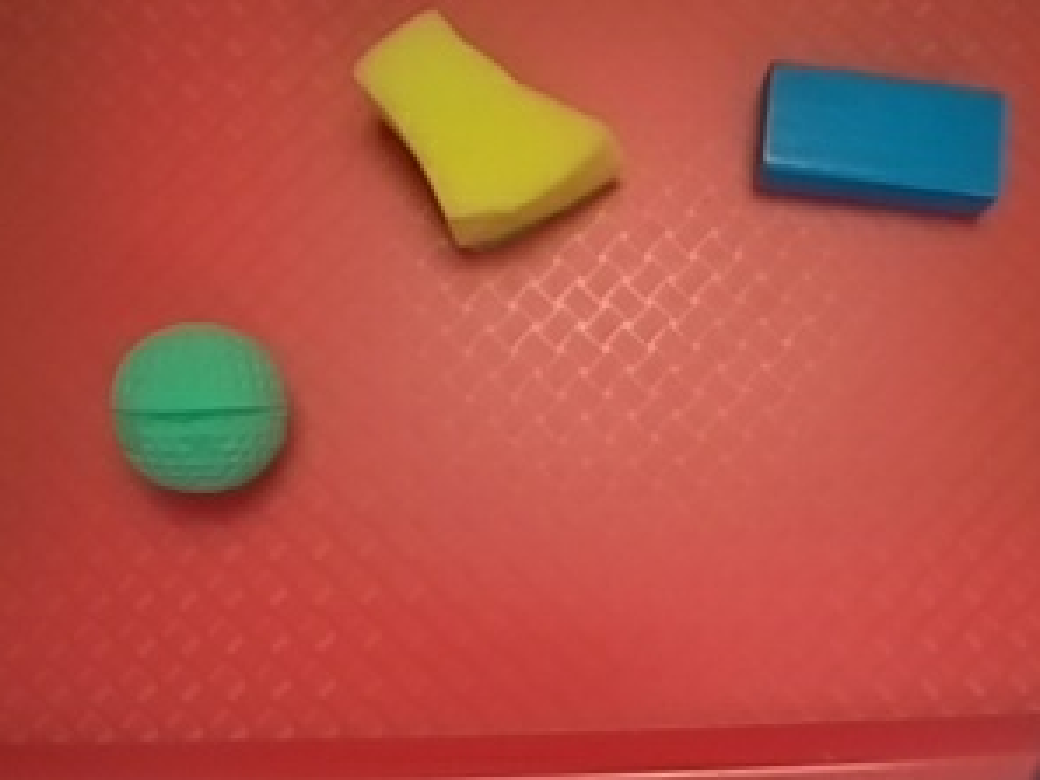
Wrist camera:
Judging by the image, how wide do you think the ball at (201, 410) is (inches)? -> about 1.5 inches
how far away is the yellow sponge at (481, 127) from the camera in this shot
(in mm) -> about 261 millimetres
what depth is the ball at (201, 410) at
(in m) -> about 0.248 metres
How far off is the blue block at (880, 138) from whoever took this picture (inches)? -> about 11.0 inches
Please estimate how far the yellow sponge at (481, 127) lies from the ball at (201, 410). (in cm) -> about 8.9 centimetres
